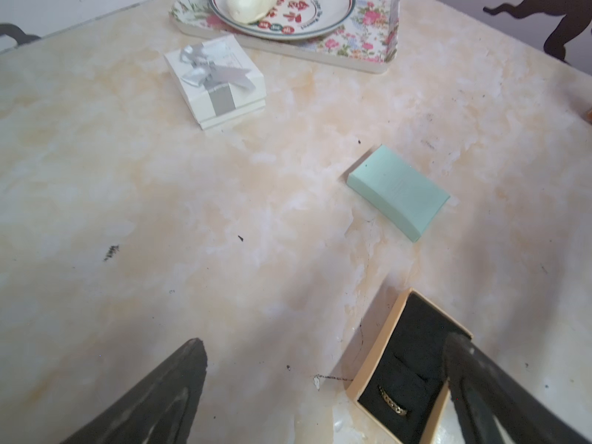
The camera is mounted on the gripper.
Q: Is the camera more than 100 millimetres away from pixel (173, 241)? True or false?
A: true
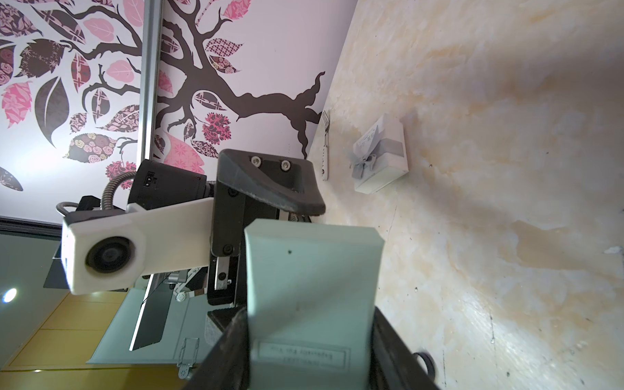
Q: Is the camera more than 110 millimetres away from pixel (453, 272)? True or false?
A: true
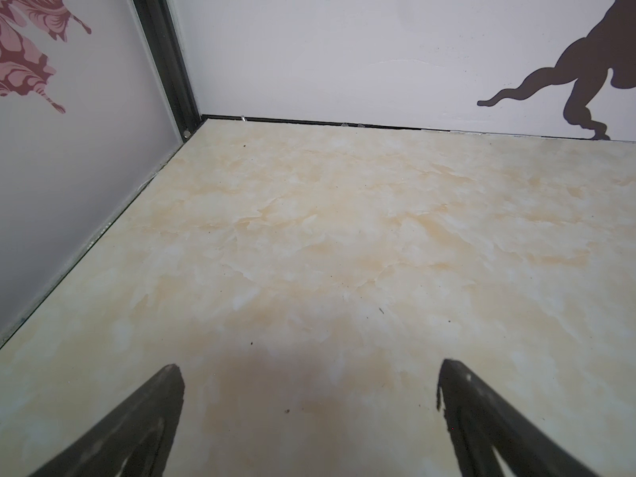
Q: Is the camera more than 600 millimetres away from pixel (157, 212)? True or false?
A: false
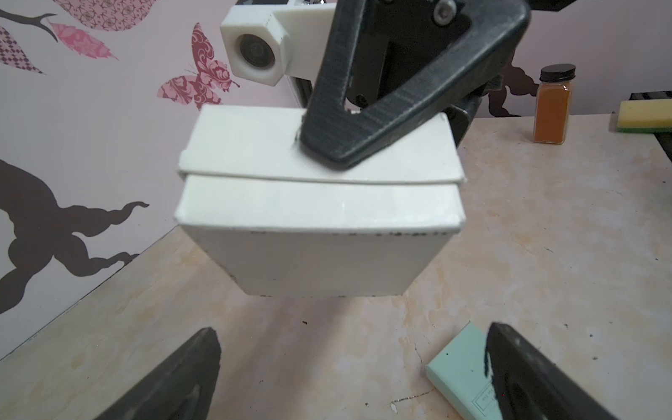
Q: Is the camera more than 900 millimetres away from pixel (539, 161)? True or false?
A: false
